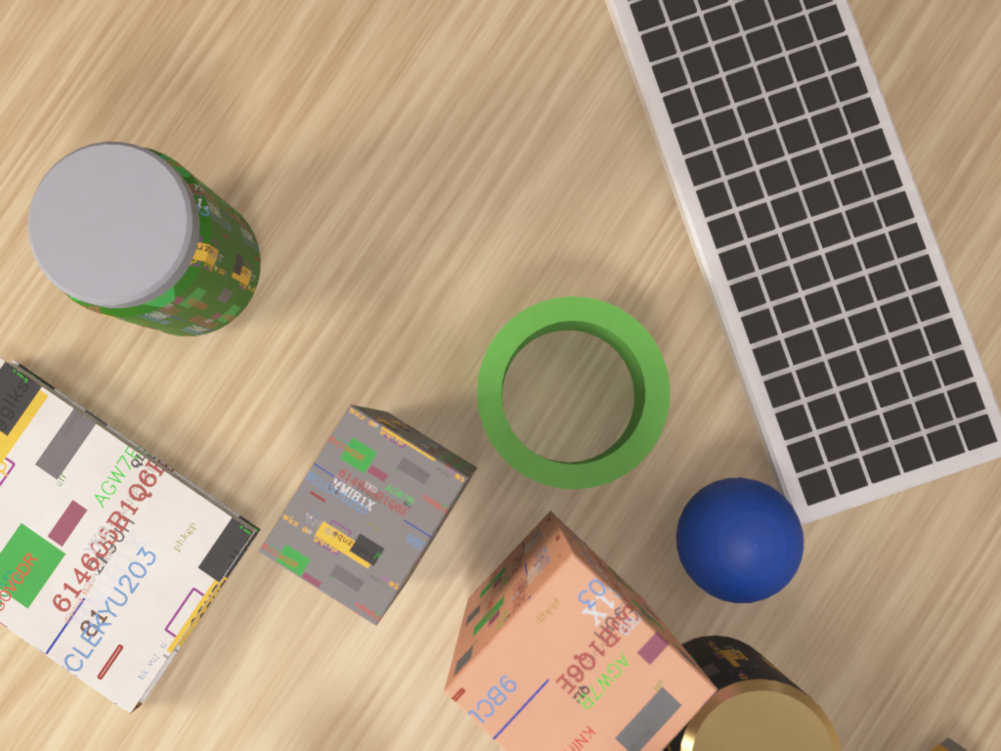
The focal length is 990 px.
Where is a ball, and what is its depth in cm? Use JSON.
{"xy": [740, 540], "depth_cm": 50.1}
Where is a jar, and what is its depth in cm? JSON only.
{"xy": [143, 241], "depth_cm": 45.7}
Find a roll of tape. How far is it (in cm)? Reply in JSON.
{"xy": [635, 360], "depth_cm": 53.0}
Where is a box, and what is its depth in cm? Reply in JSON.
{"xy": [570, 655], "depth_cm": 36.0}
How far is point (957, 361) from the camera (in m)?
0.554
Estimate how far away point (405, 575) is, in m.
0.436
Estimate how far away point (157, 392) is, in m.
0.575
